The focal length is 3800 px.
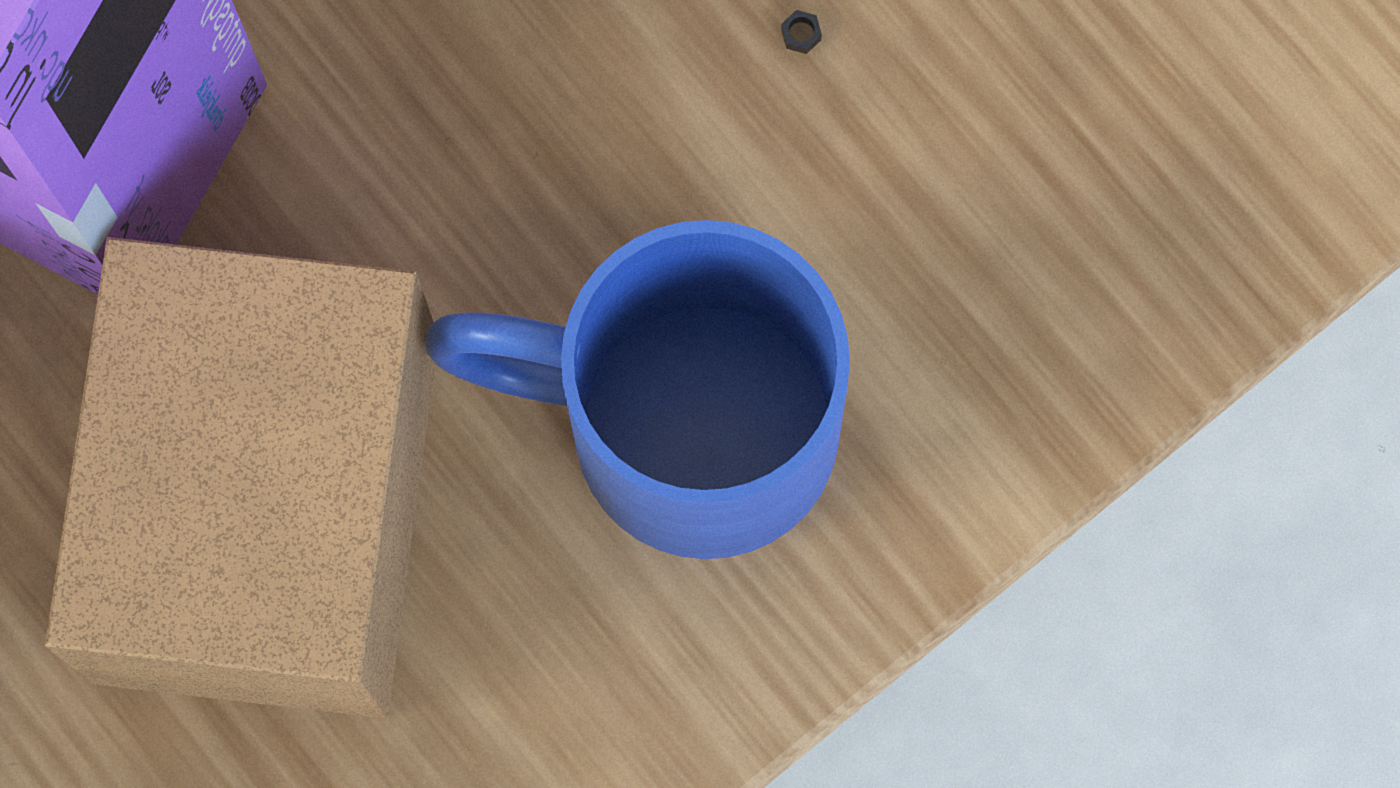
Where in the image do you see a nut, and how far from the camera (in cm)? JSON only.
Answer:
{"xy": [801, 18], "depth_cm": 100.2}

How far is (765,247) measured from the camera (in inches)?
35.69

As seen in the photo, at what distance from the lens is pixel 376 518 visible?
35.57 inches

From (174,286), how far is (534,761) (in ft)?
0.509

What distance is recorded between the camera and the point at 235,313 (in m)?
0.914

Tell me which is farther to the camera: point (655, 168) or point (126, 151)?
point (655, 168)

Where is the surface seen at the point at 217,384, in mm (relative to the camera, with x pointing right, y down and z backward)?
(-116, -2, -910)

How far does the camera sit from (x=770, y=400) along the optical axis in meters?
0.981

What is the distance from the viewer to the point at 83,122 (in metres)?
0.862

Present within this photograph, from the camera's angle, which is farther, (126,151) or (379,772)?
(379,772)

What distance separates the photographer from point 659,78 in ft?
3.290

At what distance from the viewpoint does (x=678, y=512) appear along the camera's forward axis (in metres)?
0.911

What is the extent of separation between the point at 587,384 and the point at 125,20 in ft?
0.559

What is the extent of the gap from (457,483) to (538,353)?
3.13 inches

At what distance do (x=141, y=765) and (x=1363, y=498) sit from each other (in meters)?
0.824

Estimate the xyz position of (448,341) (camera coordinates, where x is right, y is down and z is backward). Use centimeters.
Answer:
(-6.1, -1.3, -92.1)

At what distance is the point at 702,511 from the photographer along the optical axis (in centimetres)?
90.6
